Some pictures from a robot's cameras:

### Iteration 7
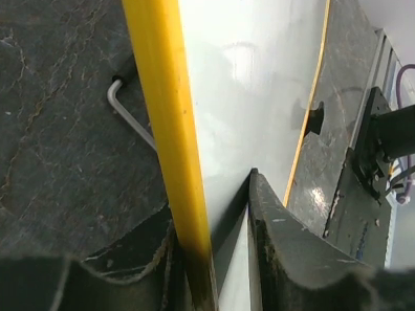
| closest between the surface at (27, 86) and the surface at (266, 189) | The surface at (266, 189) |
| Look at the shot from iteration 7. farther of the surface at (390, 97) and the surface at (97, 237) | The surface at (390, 97) |
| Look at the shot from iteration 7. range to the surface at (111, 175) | 23.8cm |

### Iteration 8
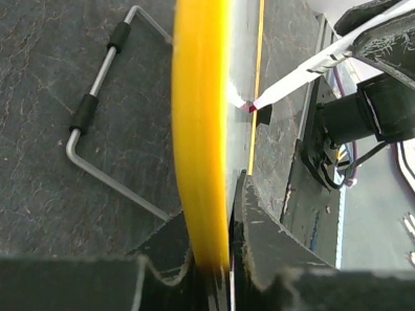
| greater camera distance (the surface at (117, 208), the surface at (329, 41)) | The surface at (329, 41) |
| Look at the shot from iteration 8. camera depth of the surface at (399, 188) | 84.8cm |
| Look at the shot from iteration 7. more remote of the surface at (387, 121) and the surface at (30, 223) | The surface at (387, 121) |
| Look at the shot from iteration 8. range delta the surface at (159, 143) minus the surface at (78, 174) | 6.2cm |
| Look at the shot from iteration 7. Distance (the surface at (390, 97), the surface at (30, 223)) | 62.9cm |
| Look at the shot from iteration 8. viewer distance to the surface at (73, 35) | 27.2cm |
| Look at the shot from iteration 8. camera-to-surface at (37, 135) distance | 23.2cm |
